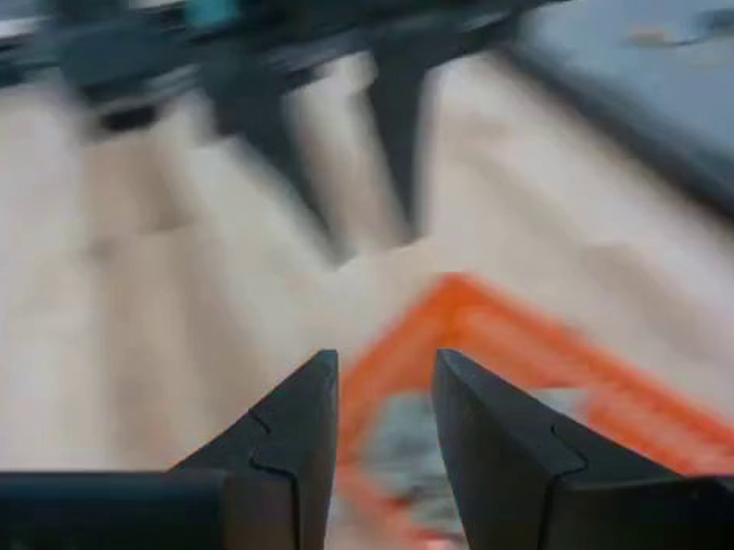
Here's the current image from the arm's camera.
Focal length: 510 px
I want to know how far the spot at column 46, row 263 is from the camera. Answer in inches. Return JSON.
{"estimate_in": 13.2}

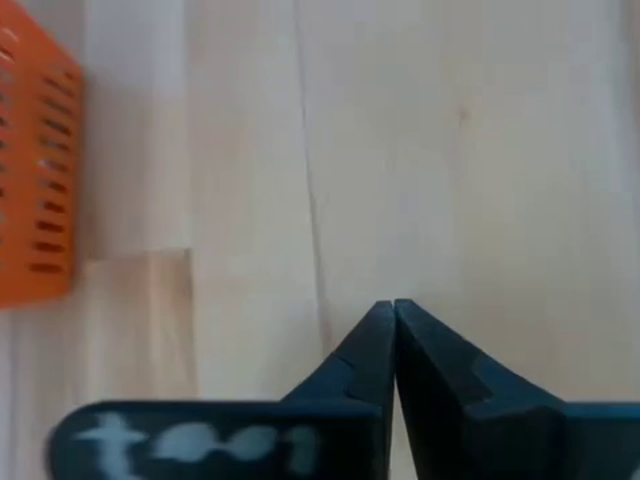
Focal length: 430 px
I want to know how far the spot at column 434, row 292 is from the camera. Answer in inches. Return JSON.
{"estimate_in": 4.8}

